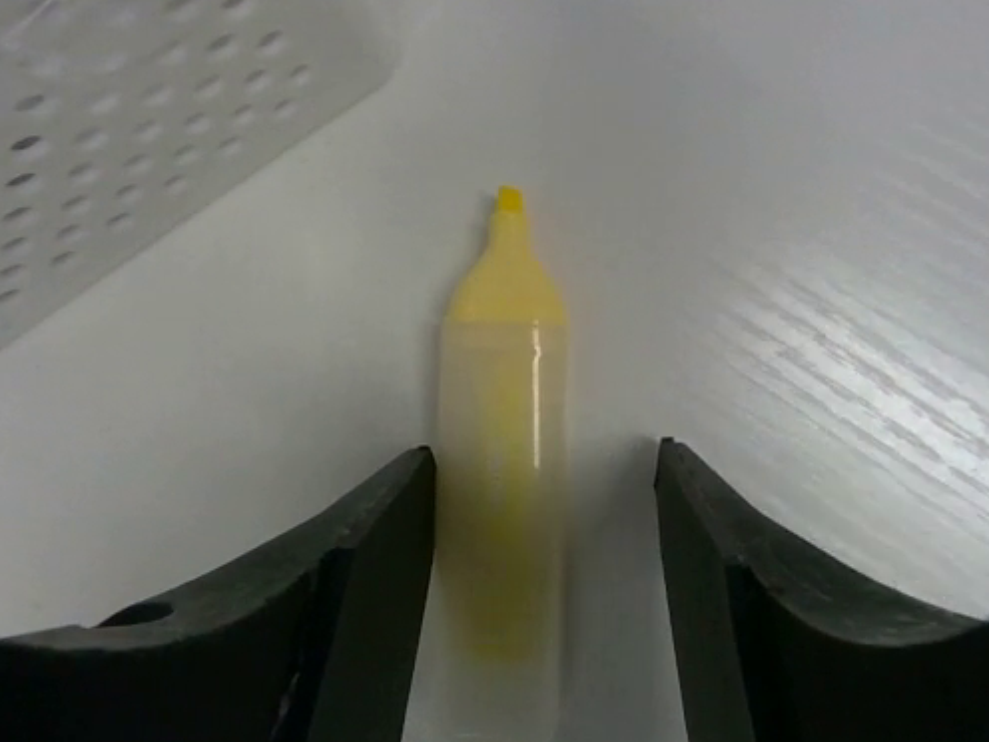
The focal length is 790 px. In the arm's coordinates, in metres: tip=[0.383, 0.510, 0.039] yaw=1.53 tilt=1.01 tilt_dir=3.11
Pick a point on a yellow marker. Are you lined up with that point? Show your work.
Yellow marker: at (501, 395)
Spot straight below the gripper: (546, 464)
Error right in the image ≈ -0.009 m
Error up in the image ≈ 0.013 m
Image right, in the arm's axes = (cos(yaw), sin(yaw)) = (cos(1.53), sin(1.53)) = (0.041, 0.999)
Image up, in the arm's axes = (-sin(yaw), cos(yaw)) = (-0.999, 0.041)
Move = error right × image right + error up × image up = -0.009 × (0.041, 0.999) + 0.013 × (-0.999, 0.041) = (-0.013, -0.008) m
Target = tip + move = (0.383, 0.510) + (-0.013, -0.008) = (0.370, 0.502) m
Length of the move = √((-0.013)² + (-0.008)²) = 0.015 m
Lined up (within 0.02 m)? 0.015 < 0.02, so yes
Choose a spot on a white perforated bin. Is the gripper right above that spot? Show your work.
White perforated bin: at (142, 36)
Spot straight below the gripper: (546, 464)
Error right in the image ≈ -0.054 m
Error up in the image ≈ 0.059 m
Image right, in the arm's axes = (cos(yaw), sin(yaw)) = (cos(1.53), sin(1.53)) = (0.041, 0.999)
Image up, in the arm's axes = (-sin(yaw), cos(yaw)) = (-0.999, 0.041)
Move = error right × image right + error up × image up = -0.054 × (0.041, 0.999) + 0.059 × (-0.999, 0.041) = (-0.061, -0.052) m
Target = tip + move = (0.383, 0.510) + (-0.061, -0.052) = (0.322, 0.458) m
Length of the move = √((-0.061)² + (-0.052)²) = 0.080 m
Lined up (within 0.02 m)? 0.080 ≥ 0.02, so no
